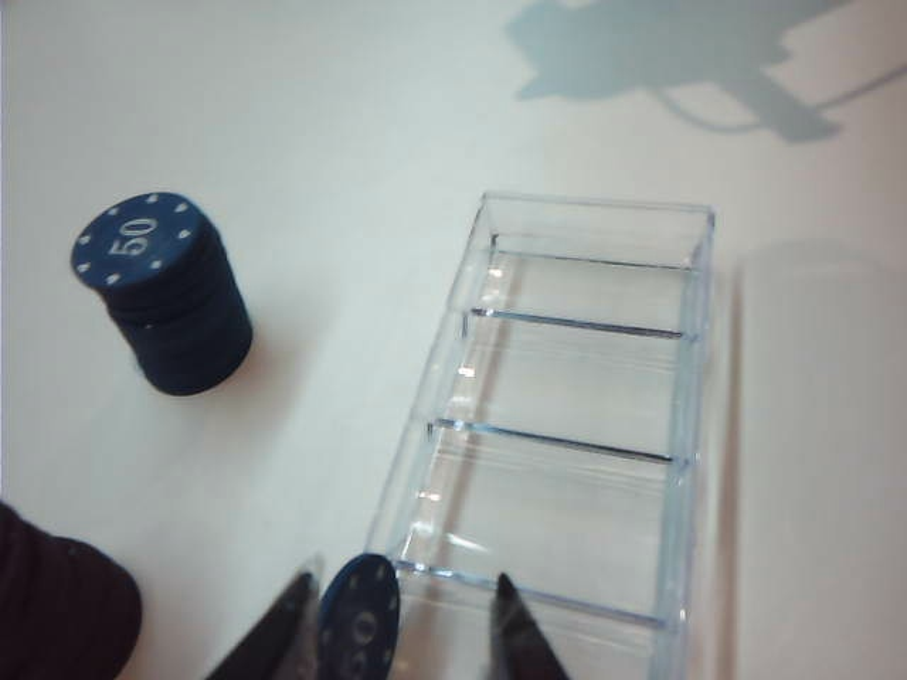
In the gripper's frame, what's the up/down move from the current aim to the chip near 357,621?
Answer: Down 4.3 centimeters
what sideways move puts the gripper in line with the chip near 357,621?
Answer: Left 1.5 centimeters
7 centimeters forward along the gripper axis — would that still leave it short of the chip near 357,621?
Answer: No
